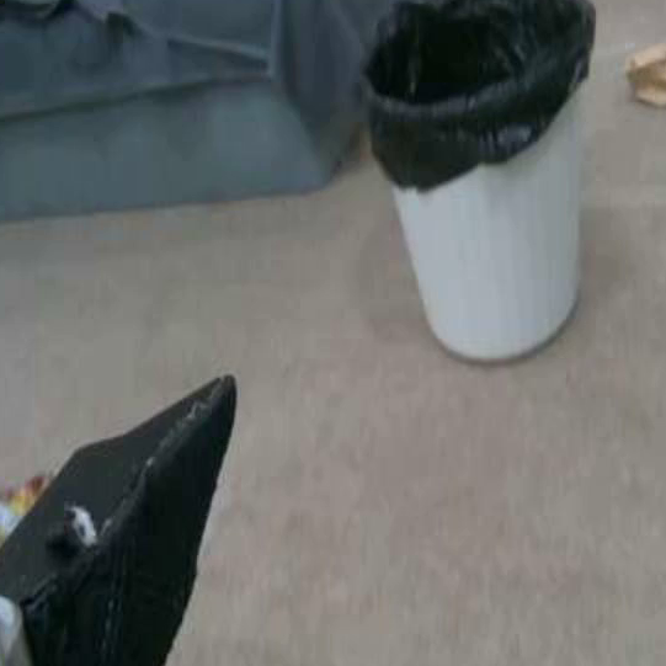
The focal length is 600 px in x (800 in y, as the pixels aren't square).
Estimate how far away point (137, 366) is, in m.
0.902
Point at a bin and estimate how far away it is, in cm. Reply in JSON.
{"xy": [486, 174], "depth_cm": 58.6}
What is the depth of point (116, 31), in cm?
99.0
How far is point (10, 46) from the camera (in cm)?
104.5
